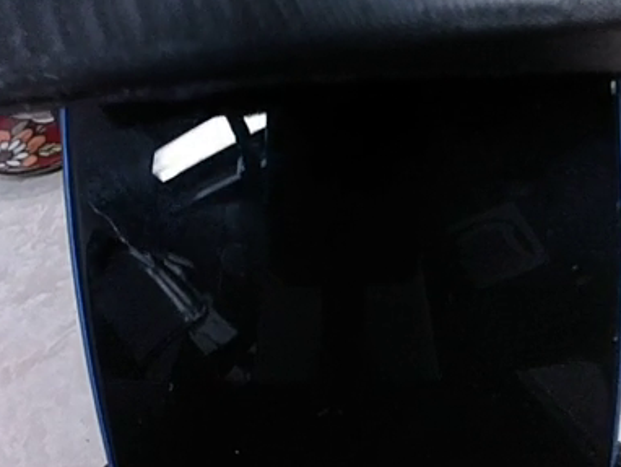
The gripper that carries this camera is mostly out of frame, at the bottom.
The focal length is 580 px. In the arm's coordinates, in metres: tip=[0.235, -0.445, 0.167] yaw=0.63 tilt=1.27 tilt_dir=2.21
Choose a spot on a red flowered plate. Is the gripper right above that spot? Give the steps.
Red flowered plate: pixel (21, 144)
Spot straight below the gripper: (371, 466)
Gap right in the image ~ -0.282 m
Gap up in the image ~ 0.290 m
Image right, in the arm's axes = (cos(yaw), sin(yaw)) = (cos(0.63), sin(0.63)) = (0.808, 0.589)
Image up, in the arm's axes = (-sin(yaw), cos(yaw)) = (-0.589, 0.808)
Move = gap right * image right + gap up * image up = -0.282 * (0.808, 0.589) + 0.290 * (-0.589, 0.808) = (-0.399, 0.068) m
Target = tip + move = (0.235, -0.445) + (-0.399, 0.068) = (-0.164, -0.377) m
Length of the move = sqrt((-0.399)**2 + 0.068**2) = 0.405 m
Lined up (within 0.02 m)? 0.405 >= 0.02, so no
